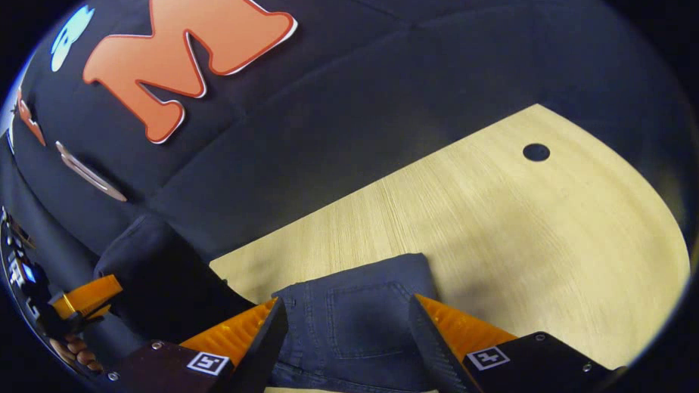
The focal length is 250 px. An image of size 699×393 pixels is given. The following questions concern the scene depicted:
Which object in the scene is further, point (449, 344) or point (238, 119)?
point (238, 119)

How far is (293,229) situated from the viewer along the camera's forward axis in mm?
605

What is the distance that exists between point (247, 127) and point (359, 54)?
9.25 inches

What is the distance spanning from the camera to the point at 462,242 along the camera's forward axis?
344mm

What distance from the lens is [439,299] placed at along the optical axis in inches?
11.45

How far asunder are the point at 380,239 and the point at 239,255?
0.45 m

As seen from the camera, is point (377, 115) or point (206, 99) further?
point (377, 115)

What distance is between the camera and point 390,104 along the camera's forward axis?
1.313 feet

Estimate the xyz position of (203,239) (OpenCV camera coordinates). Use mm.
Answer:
(-449, 152, 642)

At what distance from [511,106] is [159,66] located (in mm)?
714

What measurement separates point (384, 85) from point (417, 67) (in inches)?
2.83

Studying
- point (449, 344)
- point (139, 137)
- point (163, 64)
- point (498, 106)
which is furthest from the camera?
point (498, 106)

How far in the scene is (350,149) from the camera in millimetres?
463

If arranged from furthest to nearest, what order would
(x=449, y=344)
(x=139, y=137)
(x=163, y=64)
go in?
(x=139, y=137) → (x=163, y=64) → (x=449, y=344)

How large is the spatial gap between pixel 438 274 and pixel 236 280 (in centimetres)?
51.1

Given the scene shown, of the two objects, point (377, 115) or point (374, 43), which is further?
point (377, 115)

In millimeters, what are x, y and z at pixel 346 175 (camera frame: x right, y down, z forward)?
(-5, -51, 517)

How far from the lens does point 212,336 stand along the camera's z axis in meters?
0.09

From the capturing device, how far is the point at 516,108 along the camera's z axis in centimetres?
44.6

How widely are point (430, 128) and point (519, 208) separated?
9.75 inches

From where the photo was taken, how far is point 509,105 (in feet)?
1.43

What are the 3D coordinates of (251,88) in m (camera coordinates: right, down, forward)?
(-0.154, -0.195, 0.328)

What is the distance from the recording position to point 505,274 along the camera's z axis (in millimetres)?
264
